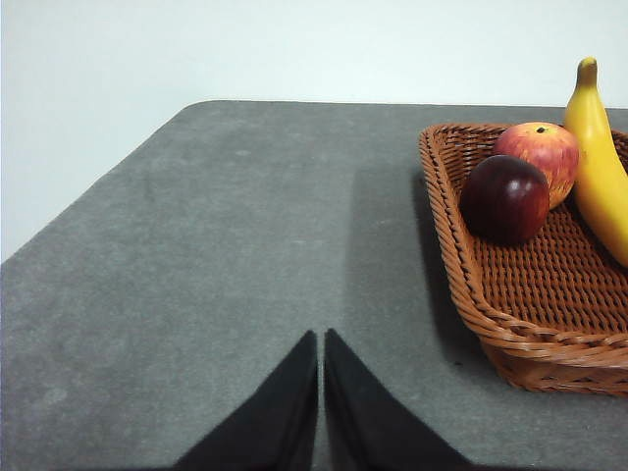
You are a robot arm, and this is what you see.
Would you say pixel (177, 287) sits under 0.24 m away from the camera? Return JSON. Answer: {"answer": false}
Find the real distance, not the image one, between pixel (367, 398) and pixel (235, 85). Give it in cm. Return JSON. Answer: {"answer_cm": 68.1}
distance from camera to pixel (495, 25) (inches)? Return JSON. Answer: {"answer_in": 25.1}
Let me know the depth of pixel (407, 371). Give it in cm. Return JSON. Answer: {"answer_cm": 25.7}
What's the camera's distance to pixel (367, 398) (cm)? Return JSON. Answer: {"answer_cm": 8.5}
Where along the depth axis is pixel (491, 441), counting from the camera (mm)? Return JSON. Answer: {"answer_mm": 222}
